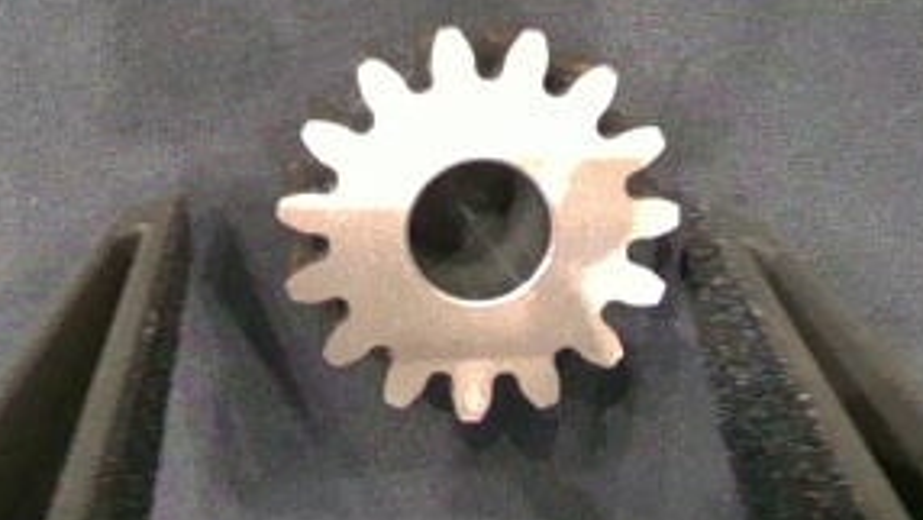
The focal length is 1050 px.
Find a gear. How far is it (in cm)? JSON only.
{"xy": [482, 218], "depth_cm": 13.0}
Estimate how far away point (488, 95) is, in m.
0.104
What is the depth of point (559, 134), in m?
0.105
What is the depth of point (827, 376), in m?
0.099
